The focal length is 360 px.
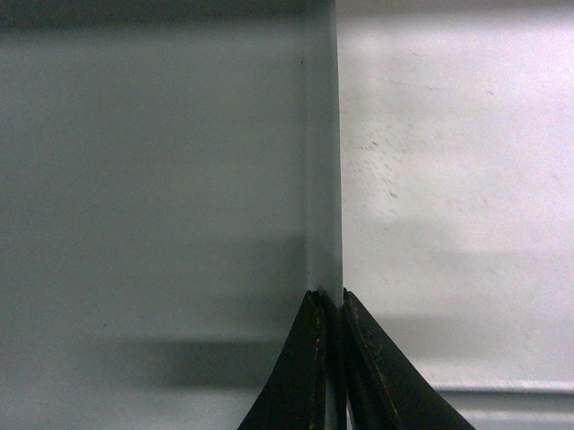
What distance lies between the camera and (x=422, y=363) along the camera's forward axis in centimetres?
11.0

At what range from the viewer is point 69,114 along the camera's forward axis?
0.13 meters

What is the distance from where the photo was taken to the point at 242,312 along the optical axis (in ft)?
0.35

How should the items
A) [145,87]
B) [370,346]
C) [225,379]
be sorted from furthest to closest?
[145,87]
[225,379]
[370,346]

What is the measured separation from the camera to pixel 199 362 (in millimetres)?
106

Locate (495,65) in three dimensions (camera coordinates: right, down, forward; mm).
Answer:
(73, -56, 129)

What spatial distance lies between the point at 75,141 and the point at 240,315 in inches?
3.29

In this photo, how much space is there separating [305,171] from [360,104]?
0.112 feet

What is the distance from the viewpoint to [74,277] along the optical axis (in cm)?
11.4

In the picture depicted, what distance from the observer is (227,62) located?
12.6 cm

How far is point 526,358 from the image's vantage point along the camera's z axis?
0.369 ft

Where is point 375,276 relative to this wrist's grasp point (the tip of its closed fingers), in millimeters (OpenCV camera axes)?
(18, -5, 18)

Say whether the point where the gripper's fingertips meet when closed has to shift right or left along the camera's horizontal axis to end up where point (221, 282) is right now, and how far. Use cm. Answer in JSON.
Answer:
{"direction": "left", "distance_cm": 3.1}

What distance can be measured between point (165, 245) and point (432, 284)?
0.289 ft

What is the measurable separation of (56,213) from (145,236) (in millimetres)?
32

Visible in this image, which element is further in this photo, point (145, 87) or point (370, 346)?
point (145, 87)

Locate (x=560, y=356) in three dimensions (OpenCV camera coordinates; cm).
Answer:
(8.3, 4.2, 11.1)

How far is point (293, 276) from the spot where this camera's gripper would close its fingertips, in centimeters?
1.3

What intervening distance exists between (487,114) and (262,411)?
122 millimetres

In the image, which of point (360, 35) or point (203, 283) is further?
point (360, 35)

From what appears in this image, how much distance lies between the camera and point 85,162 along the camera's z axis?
12.2 centimetres

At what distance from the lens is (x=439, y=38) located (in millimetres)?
132

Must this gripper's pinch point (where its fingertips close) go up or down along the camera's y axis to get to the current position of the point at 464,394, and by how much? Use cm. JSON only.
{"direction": "down", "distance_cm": 3.0}

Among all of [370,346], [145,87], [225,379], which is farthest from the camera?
[145,87]

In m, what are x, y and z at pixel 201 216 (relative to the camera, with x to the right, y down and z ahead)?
(-0.029, -0.002, 0.116)

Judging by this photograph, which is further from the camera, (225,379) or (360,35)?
(360,35)

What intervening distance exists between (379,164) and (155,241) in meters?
0.08
